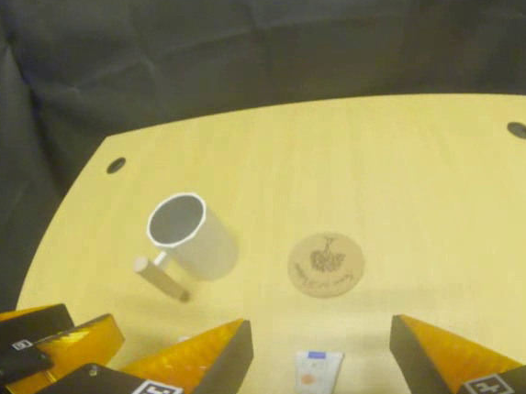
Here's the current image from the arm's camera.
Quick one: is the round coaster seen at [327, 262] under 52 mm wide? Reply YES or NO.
NO
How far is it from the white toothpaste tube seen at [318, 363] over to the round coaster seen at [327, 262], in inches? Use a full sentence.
In the real scene, the white toothpaste tube seen at [318, 363] and the round coaster seen at [327, 262] are separated by 5.4 in, point to point.
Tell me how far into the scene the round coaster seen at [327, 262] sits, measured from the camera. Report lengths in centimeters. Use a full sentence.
The z-distance from the camera to the round coaster seen at [327, 262] is 35.8 cm.
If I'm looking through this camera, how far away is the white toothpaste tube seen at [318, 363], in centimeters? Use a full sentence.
The white toothpaste tube seen at [318, 363] appears at a camera distance of 28.1 cm.
